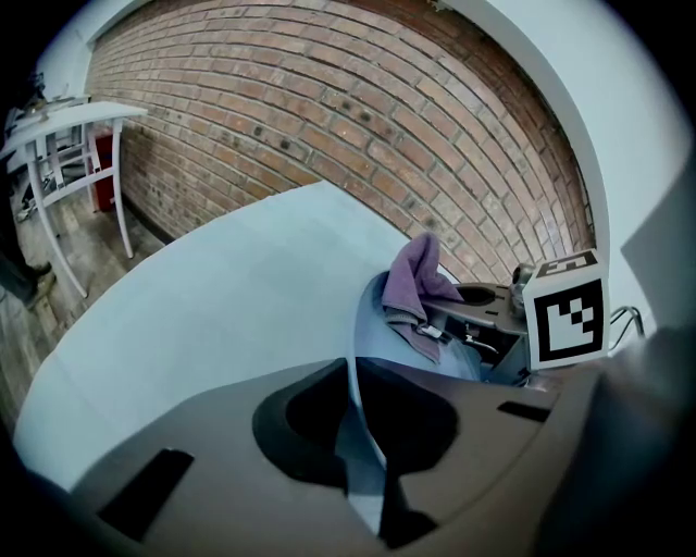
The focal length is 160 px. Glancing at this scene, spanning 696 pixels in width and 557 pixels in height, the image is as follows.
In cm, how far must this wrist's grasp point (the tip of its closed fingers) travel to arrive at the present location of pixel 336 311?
5.0

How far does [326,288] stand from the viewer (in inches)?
6.41

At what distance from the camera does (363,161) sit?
397mm

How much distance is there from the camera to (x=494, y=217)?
1.351 feet

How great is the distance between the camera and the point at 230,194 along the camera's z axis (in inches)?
19.21

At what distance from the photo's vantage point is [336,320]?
0.482 feet

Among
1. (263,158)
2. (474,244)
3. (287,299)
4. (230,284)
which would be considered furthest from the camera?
(474,244)

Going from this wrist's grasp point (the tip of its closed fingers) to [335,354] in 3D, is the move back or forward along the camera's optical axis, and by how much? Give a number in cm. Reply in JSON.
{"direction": "forward", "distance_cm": 1.9}

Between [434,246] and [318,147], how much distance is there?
42.8 centimetres

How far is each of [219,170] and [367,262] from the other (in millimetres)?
638

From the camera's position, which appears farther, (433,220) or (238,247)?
(433,220)

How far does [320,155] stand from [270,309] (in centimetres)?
46.6

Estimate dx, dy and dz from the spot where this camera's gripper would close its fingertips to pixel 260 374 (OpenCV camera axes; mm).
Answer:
(-61, 7, -25)

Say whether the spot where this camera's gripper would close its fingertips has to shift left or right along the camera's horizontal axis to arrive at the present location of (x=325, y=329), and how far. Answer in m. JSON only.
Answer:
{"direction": "left", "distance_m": 0.027}

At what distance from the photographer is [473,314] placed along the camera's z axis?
0.129 m

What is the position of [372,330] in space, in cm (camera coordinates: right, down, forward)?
(2.3, 4.9, 14.7)

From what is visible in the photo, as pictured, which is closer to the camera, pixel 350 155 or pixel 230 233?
pixel 230 233

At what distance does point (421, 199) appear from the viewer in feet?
1.421

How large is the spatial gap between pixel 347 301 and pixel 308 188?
277mm

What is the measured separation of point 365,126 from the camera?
341mm

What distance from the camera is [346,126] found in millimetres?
346

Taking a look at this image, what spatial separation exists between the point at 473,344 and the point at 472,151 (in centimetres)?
51.0

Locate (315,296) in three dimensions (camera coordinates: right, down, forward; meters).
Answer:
(-0.029, 0.018, 0.149)

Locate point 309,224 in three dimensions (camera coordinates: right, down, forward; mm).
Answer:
(-55, -75, 225)

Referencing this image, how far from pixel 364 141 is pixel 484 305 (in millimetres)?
462

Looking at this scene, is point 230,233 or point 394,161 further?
point 394,161

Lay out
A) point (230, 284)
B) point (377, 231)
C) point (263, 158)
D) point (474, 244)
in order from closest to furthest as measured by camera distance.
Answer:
point (230, 284), point (377, 231), point (263, 158), point (474, 244)
